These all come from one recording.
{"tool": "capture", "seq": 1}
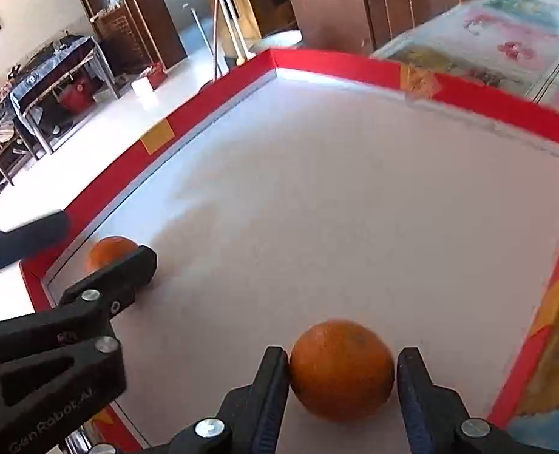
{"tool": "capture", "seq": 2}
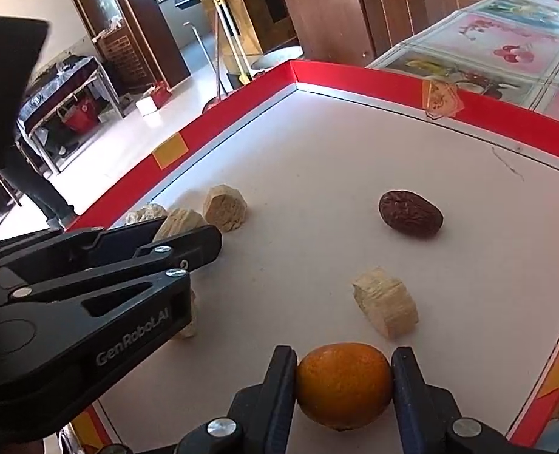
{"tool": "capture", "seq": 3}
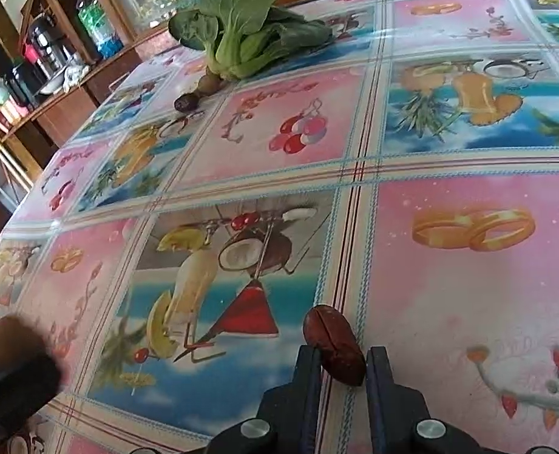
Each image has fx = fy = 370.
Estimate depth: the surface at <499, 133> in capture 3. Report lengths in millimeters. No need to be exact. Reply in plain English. Roughly 166 mm from the viewpoint.
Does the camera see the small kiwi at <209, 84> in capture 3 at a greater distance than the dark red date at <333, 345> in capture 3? Yes
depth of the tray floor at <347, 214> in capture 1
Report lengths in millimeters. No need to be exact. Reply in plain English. I'd say 176 mm.
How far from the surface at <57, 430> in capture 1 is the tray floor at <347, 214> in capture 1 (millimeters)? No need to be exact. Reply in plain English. About 148 mm, straight-line.
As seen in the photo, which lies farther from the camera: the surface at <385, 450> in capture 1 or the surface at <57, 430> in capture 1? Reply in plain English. The surface at <385, 450> in capture 1, I'd say.
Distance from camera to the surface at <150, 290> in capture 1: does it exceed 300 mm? No
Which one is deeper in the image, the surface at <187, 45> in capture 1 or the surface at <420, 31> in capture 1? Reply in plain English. Farther: the surface at <187, 45> in capture 1
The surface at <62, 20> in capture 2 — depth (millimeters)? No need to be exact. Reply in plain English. Roughly 3439 mm.
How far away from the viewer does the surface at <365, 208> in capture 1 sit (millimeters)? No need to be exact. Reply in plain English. Depth: 175 mm.
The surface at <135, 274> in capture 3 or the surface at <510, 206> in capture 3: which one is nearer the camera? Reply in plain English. The surface at <510, 206> in capture 3, it seems.
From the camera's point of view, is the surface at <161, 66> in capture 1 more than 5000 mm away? No
